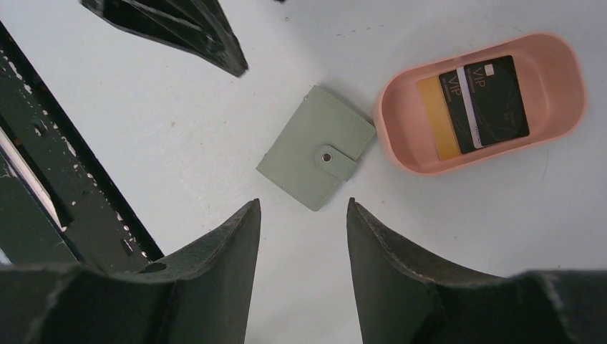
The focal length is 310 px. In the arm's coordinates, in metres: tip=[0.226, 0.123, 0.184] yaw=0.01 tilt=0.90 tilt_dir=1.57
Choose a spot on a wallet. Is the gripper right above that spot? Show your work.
Wallet: pixel (306, 200)
Going straight down, the gripper lands at: (302, 190)
Error right in the image ≈ 0.003 m
Error up in the image ≈ -0.010 m
Image right, in the arm's axes = (cos(yaw), sin(yaw)) = (cos(0.01), sin(0.01)) = (1.000, 0.010)
Image up, in the arm's axes = (-sin(yaw), cos(yaw)) = (-0.010, 1.000)
Move = error right × image right + error up × image up = 0.003 × (1.000, 0.010) + (-0.010) × (-0.010, 1.000) = (0.003, -0.010) m
Goal = tip + move = (0.226, 0.123) + (0.003, -0.010) = (0.229, 0.113) m
Distance to move = √(0.003² + (-0.010)²) = 0.010 m
Lined up (within 0.02 m)? 0.010 < 0.02, so yes
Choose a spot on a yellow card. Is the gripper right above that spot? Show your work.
Yellow card: pixel (434, 118)
Going straight down, the gripper lands at: (302, 190)
Error right in the image ≈ 0.135 m
Error up in the image ≈ 0.073 m
Image right, in the arm's axes = (cos(yaw), sin(yaw)) = (cos(0.01), sin(0.01)) = (1.000, 0.010)
Image up, in the arm's axes = (-sin(yaw), cos(yaw)) = (-0.010, 1.000)
Move = error right × image right + error up × image up = 0.135 × (1.000, 0.010) + 0.073 × (-0.010, 1.000) = (0.134, 0.074) m
Goal = tip + move = (0.226, 0.123) + (0.134, 0.074) = (0.360, 0.197) m
Distance to move = √(0.134² + 0.074²) = 0.153 m
Lined up (within 0.02 m)? 0.153 ≥ 0.02, so no
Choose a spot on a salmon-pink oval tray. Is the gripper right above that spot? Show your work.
Salmon-pink oval tray: pixel (565, 68)
Going straight down, the gripper lands at: (302, 190)
Error right in the image ≈ 0.248 m
Error up in the image ≈ 0.115 m
Image right, in the arm's axes = (cos(yaw), sin(yaw)) = (cos(0.01), sin(0.01)) = (1.000, 0.010)
Image up, in the arm's axes = (-sin(yaw), cos(yaw)) = (-0.010, 1.000)
Move = error right × image right + error up × image up = 0.248 × (1.000, 0.010) + 0.115 × (-0.010, 1.000) = (0.247, 0.117) m
Goal = tip + move = (0.226, 0.123) + (0.247, 0.117) = (0.473, 0.240) m
Distance to move = √(0.247² + 0.117²) = 0.273 m
Lined up (within 0.02 m)? 0.273 ≥ 0.02, so no
